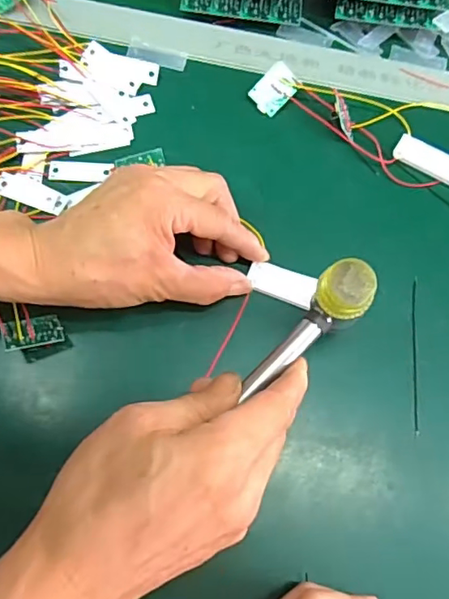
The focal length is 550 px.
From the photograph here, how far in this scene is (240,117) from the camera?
423 mm

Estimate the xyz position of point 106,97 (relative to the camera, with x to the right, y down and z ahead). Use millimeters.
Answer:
(-91, -156, 418)

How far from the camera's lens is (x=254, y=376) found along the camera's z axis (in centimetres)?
30.3

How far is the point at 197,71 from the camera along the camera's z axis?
43.4cm

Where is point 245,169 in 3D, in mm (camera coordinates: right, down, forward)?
(17, -101, 418)

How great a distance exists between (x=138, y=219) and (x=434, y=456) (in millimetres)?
230

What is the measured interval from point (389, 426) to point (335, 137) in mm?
214

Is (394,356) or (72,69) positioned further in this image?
(72,69)

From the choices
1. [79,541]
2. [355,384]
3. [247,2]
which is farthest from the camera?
[247,2]

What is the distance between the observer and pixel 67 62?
41.0cm

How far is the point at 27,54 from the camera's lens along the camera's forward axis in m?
0.411

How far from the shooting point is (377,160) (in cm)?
40.6

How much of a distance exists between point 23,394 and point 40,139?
18.8cm

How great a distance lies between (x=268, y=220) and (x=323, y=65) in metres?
0.142

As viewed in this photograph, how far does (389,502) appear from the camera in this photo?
1.084 ft

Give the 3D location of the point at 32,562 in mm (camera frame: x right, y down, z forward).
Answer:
(-76, 104, 220)

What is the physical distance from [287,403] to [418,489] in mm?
121

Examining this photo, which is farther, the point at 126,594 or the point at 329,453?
the point at 329,453

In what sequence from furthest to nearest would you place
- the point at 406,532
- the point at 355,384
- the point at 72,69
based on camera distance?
the point at 72,69 → the point at 355,384 → the point at 406,532

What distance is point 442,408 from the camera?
35.0 centimetres

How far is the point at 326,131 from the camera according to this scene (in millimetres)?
413

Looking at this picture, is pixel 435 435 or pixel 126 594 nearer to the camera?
pixel 126 594

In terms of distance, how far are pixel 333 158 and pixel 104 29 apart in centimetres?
21.4
